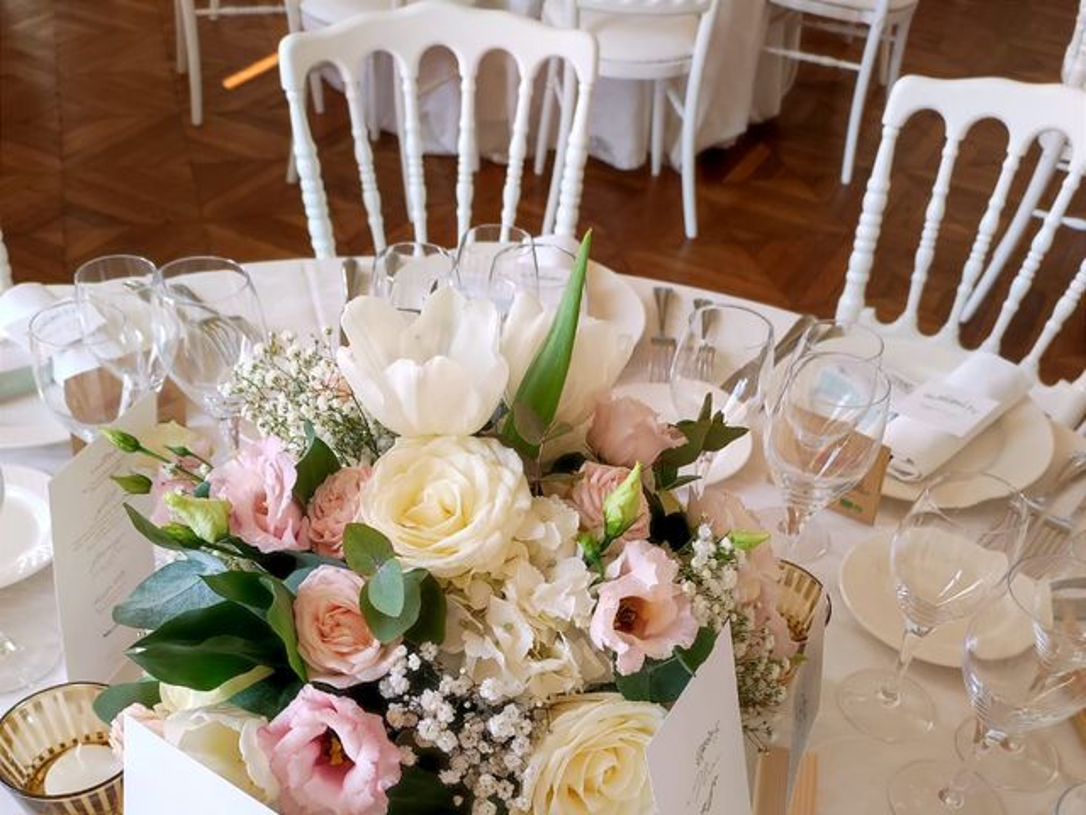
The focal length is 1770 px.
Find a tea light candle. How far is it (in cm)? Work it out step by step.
Position in the image: (82, 770)
Endpoints: (46, 783), (116, 756)
Span in pixels = √((116 − 46)² + (783 − 756)²) = 75 px
Actual span ≈ 4.6 cm
Depth = focal length × actual span / span in pixels = 1770 × 4.6 / 75 = 108.6 cm
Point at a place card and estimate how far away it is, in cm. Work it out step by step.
Position in the image: (97, 550)
Endpoints: (87, 680), (131, 408)
Span in pixels = √((131 − 87)² + (680 − 408)²) = 276 px
Actual span ≈ 17.6 cm
Depth = focal length × actual span / span in pixels = 1770 × 17.6 / 276 = 112.9 cm
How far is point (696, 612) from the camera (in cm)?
95.4
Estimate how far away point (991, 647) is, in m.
1.137
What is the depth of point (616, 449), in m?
1.025
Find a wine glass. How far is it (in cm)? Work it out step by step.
Position in the image: (935, 591)
Endpoints: (867, 734), (990, 476)
Span in pixels = √((990 − 867)² + (734 − 476)²) = 286 px
Actual span ≈ 19.5 cm
Depth = focal length × actual span / span in pixels = 1770 × 19.5 / 286 = 120.7 cm
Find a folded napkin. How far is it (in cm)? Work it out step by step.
Position in the image: (944, 445)
Endpoints: (890, 472), (1013, 364)
Span in pixels = √((1013 − 890)² + (472 − 364)²) = 164 px
Actual span ≈ 13.5 cm
Depth = focal length × actual span / span in pixels = 1770 × 13.5 / 164 = 145.7 cm
